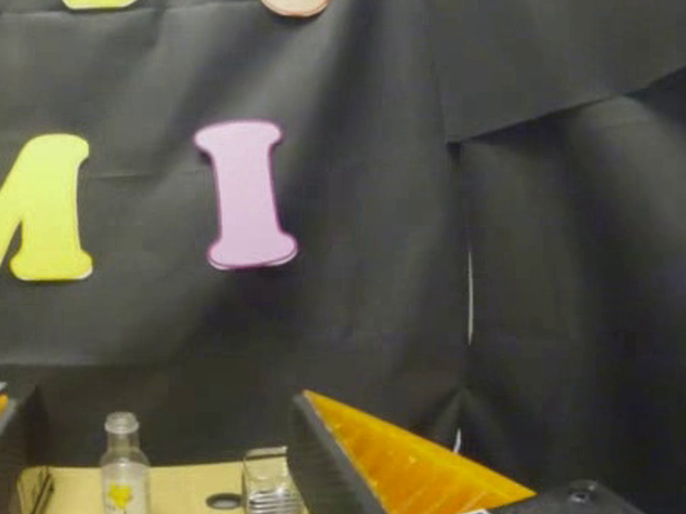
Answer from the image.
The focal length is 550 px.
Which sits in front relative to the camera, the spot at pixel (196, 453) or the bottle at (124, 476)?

the bottle at (124, 476)

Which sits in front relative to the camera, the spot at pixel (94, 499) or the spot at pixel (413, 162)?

the spot at pixel (94, 499)

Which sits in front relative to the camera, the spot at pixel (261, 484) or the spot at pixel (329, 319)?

the spot at pixel (261, 484)

